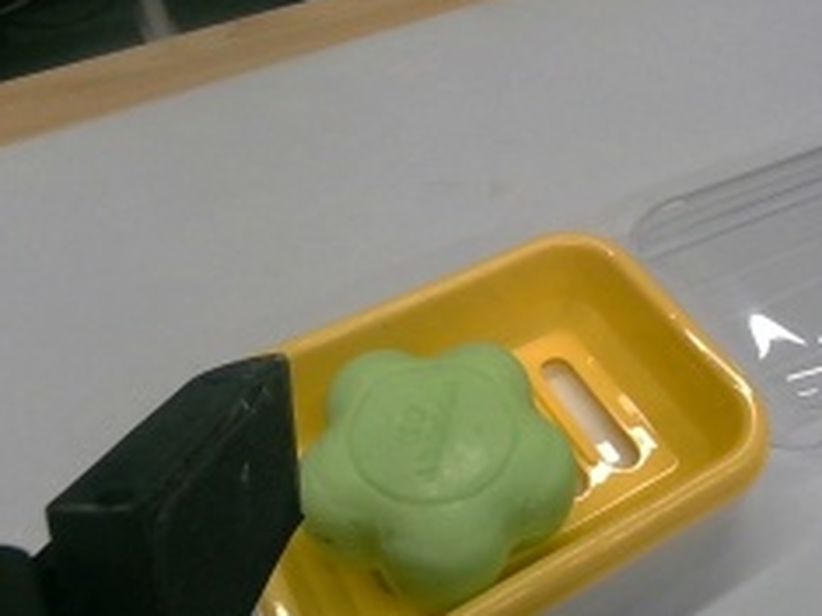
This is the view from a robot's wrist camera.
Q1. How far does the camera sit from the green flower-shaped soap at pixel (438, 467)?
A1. approx. 16.5 cm

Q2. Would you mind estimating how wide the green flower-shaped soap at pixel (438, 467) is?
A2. approx. 5.8 cm

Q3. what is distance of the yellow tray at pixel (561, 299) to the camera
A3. approx. 23.2 cm

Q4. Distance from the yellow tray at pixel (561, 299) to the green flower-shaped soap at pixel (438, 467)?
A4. approx. 8.5 cm

